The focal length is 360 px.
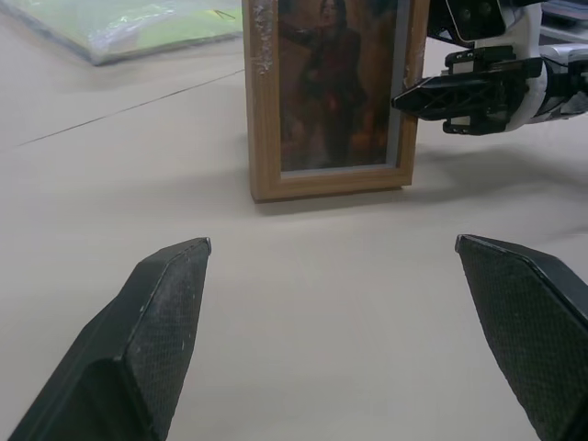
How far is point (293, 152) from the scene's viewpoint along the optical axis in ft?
0.780

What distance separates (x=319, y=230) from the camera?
0.234 m

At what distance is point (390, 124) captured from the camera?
0.806 feet

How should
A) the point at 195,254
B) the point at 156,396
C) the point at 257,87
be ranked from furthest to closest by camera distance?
1. the point at 257,87
2. the point at 195,254
3. the point at 156,396

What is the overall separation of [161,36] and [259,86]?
0.305 m

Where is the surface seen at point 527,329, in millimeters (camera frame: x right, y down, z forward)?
(47, 22, 72)

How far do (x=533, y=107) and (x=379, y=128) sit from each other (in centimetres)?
10.2

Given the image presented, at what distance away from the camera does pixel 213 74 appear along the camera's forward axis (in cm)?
40.7

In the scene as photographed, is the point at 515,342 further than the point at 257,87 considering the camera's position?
No

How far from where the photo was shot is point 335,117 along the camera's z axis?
236mm

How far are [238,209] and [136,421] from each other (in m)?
0.186

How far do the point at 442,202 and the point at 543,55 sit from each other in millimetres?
116

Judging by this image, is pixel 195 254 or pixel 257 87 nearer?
pixel 195 254

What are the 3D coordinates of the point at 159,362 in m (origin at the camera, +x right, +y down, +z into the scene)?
(-0.025, 0.026, 0.066)

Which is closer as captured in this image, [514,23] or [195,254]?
[195,254]

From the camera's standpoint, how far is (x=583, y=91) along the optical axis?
24.6 cm

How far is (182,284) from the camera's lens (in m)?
0.079

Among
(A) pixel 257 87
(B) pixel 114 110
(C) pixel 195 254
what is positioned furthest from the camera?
(B) pixel 114 110

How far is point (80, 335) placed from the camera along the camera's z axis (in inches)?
2.39

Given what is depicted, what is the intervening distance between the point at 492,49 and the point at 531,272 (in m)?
0.218

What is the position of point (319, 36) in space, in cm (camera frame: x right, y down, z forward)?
(1.5, -11.0, 21.3)

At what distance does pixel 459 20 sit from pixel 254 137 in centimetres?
15.4

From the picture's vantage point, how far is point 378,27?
0.218 m
